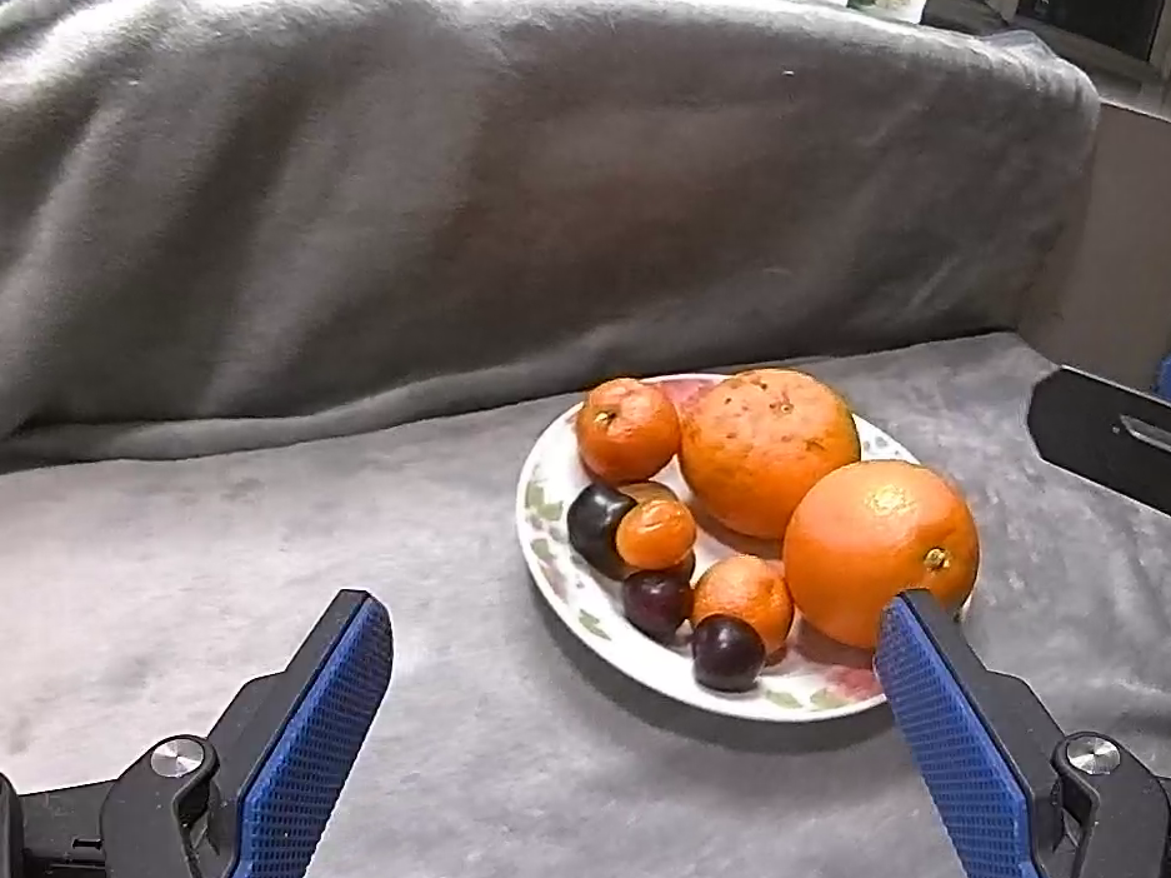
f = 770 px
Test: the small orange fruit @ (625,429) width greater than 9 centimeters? no
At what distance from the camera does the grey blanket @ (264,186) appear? 28 centimeters
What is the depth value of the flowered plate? 24 centimeters
